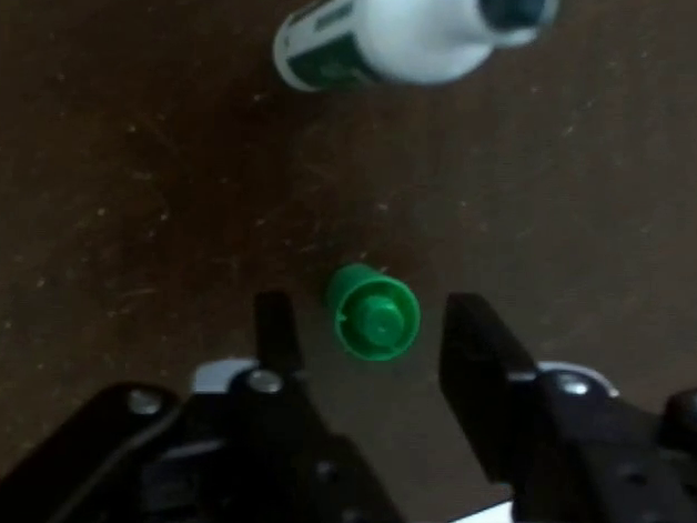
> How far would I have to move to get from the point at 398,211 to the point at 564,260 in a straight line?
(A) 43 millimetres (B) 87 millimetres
A
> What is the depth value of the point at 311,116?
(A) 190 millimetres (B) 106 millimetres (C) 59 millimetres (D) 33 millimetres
A
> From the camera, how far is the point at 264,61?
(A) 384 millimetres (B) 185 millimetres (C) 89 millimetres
B
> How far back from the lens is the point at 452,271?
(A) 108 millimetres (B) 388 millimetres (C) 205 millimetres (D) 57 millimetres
C
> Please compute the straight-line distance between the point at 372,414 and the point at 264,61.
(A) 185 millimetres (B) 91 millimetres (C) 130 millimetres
B
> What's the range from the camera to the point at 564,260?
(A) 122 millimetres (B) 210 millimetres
B
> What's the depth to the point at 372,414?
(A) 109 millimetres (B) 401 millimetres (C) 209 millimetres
C
